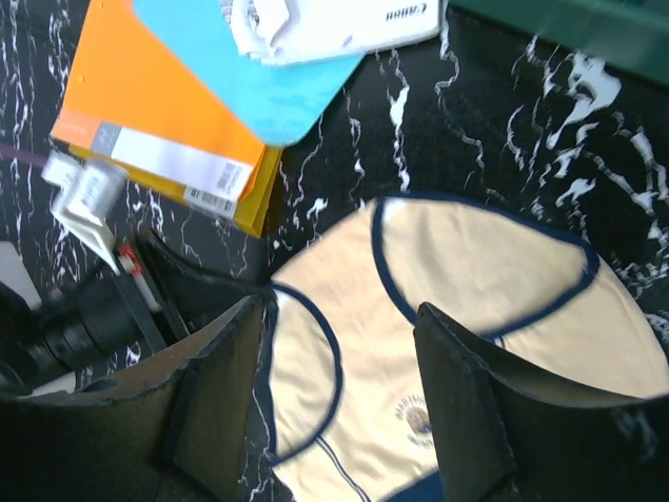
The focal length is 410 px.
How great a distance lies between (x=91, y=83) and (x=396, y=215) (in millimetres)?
401

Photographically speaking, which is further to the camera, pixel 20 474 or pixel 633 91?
pixel 633 91

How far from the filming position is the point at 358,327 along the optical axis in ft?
1.074

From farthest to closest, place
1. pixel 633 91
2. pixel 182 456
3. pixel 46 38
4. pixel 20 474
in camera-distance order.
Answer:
1. pixel 46 38
2. pixel 633 91
3. pixel 182 456
4. pixel 20 474

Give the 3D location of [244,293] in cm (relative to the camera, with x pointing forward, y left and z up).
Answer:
(33.7, 7.3, -3.5)

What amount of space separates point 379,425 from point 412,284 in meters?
0.114

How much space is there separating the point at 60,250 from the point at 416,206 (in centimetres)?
50.1

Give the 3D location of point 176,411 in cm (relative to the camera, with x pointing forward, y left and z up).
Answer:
(7.4, 2.8, -2.9)

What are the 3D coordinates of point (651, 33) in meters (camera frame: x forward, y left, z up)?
(0.177, -0.138, 0.095)

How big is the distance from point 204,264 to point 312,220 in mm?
136

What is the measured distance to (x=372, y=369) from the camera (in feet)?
1.053

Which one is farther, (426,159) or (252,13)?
(252,13)

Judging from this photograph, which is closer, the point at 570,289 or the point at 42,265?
the point at 570,289

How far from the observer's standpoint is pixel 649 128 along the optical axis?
0.766ft

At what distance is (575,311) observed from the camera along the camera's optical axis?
251mm

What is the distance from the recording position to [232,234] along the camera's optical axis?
397 mm

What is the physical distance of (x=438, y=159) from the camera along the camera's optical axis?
0.296 m

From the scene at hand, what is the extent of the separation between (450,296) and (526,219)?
71mm

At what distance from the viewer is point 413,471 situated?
0.306m

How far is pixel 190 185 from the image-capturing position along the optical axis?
381 mm

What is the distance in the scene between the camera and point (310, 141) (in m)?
0.351

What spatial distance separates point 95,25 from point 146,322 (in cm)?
39.6

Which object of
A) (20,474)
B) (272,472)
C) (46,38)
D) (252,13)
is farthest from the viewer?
(46,38)
